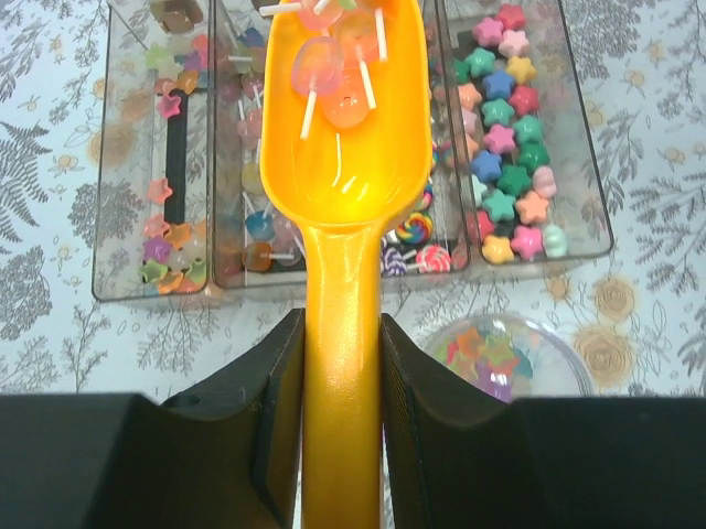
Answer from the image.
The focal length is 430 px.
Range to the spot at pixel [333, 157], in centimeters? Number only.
16.9

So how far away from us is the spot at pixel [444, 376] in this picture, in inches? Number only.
3.5

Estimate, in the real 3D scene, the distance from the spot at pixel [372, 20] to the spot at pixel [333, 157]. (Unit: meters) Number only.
0.055

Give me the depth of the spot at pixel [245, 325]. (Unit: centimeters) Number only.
31.9

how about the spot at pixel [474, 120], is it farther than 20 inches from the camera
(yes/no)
No

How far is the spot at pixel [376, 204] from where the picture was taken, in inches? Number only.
6.1

